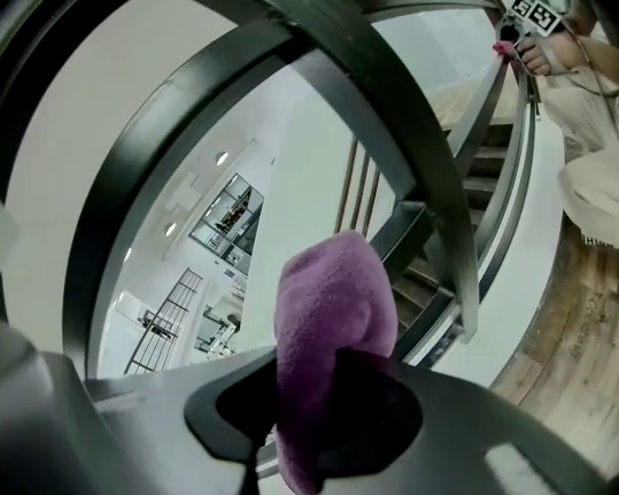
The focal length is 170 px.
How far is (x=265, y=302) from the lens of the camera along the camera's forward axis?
71.46 inches

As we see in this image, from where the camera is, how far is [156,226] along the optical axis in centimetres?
531.0

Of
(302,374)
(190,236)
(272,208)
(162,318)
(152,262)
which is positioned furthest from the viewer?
(190,236)

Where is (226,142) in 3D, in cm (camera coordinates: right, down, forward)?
(-292.5, -376.3, 540.7)

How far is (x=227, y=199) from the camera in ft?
22.22

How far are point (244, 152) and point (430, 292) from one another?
7.19 metres

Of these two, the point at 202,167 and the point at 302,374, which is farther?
the point at 202,167

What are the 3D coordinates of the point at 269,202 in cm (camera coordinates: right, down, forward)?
(-36.5, -41.1, 154.6)

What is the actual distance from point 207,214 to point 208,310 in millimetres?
4513

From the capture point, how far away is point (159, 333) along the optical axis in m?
3.68

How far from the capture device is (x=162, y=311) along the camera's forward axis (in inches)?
158.88

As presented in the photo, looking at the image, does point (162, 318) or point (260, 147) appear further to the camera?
point (260, 147)

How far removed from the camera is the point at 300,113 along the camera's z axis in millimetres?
1395

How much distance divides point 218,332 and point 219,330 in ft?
0.54

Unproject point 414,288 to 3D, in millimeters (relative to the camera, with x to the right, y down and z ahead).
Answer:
(1045, 402, 1551)

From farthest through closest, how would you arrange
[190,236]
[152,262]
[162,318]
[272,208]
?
[190,236], [152,262], [162,318], [272,208]

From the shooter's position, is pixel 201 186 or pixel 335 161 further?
pixel 201 186

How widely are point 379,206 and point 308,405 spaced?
6.559 feet

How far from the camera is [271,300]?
1.82m

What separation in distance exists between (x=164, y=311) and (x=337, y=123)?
20.102ft

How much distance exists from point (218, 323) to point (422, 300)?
30.445 ft

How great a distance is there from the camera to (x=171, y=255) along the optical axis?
617.1cm

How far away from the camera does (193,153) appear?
177.31 inches
